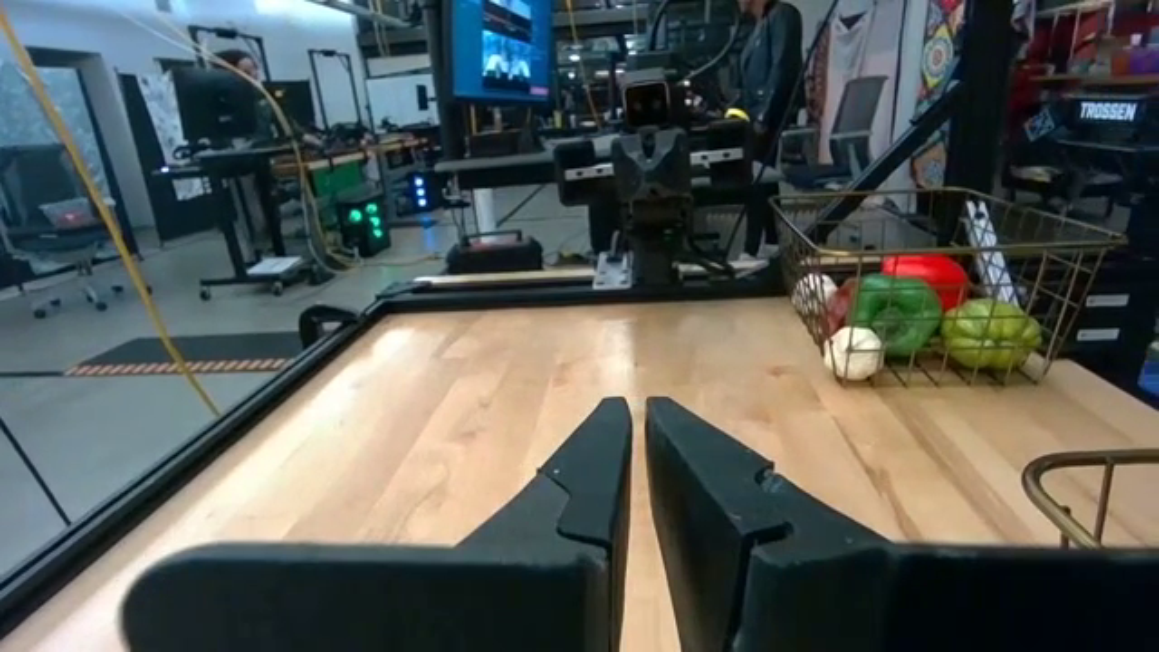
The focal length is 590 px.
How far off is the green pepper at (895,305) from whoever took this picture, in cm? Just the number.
51.8
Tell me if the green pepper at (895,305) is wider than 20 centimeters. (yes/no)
no
